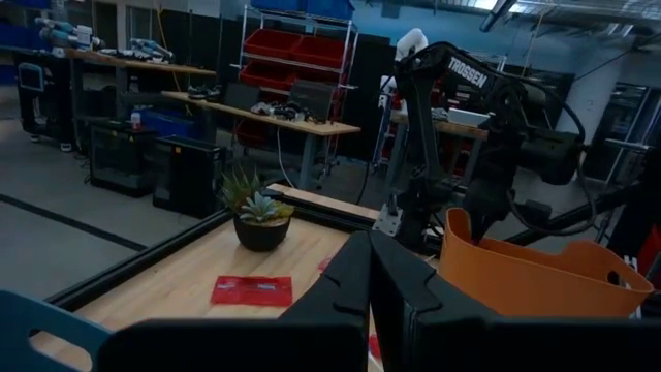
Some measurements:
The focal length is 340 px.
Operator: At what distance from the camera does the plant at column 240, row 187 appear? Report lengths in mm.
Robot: 581 mm
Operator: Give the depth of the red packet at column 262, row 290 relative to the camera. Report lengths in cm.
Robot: 48.3 cm
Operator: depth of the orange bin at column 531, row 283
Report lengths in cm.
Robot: 46.7 cm
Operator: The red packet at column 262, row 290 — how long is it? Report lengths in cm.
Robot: 11.1 cm
